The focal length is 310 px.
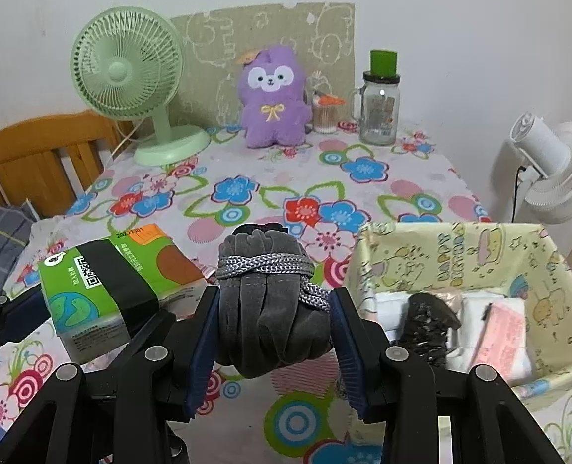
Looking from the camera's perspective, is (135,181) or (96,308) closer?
(96,308)

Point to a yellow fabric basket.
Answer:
(550,269)

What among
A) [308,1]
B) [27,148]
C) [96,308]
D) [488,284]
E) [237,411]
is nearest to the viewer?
[96,308]

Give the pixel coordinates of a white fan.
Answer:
[561, 166]

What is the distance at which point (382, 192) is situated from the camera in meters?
0.445

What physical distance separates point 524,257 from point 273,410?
27.5 centimetres

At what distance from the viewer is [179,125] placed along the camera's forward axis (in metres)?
0.694

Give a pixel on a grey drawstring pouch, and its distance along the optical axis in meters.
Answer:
(271, 304), 0.108 meters

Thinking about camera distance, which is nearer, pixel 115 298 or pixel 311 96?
pixel 115 298

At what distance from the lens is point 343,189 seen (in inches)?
17.99

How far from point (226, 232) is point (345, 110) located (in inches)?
17.51

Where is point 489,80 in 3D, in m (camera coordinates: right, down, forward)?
(0.514, -0.370, 0.571)

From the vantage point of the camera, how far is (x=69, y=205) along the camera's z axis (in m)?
0.823

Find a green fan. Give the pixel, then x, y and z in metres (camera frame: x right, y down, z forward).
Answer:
(128, 76), at (-0.255, -0.252, 0.404)

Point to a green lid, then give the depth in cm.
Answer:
(384, 62), 46.8 cm

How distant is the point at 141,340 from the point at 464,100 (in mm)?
805

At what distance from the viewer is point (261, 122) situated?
551 mm

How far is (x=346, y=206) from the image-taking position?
1.384ft

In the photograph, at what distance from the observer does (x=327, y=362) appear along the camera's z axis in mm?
252

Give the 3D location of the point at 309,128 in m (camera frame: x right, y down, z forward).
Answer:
(0.052, -0.224, 0.639)

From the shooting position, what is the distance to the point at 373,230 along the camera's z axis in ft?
0.773

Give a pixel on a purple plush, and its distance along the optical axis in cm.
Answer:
(272, 96), 53.8 cm

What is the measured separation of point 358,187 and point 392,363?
405 mm
